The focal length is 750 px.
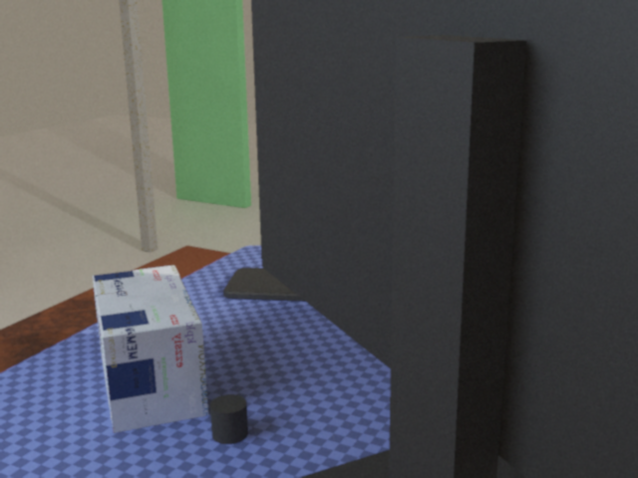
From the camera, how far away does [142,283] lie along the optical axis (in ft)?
2.007

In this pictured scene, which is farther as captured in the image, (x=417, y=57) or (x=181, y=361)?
(x=181, y=361)

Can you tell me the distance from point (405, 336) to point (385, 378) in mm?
263

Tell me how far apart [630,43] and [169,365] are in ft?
1.283

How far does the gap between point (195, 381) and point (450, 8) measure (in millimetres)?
334

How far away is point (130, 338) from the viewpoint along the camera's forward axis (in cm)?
52.3

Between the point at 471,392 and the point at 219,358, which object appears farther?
the point at 219,358

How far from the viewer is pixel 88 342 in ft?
2.248

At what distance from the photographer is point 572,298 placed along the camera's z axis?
0.290 m

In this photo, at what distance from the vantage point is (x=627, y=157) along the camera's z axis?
256 millimetres

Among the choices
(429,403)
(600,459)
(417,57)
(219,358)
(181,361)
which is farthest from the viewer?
(219,358)

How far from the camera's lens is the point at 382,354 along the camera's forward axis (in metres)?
0.437

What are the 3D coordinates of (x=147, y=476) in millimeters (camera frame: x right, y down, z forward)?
(-112, 156, 490)

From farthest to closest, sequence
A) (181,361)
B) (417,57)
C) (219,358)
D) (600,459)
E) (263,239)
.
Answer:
1. (219,358)
2. (263,239)
3. (181,361)
4. (417,57)
5. (600,459)

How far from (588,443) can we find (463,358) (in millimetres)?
59

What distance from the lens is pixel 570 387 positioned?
0.298m

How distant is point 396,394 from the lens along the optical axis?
1.227ft

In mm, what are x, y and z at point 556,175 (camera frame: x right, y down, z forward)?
(91, -24, 288)

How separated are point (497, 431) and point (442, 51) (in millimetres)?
172

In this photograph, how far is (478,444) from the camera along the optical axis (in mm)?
339

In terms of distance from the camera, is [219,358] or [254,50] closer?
[254,50]

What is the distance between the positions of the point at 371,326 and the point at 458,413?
0.123 metres

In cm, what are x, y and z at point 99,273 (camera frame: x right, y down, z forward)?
(-82.1, 12.8, 280.1)
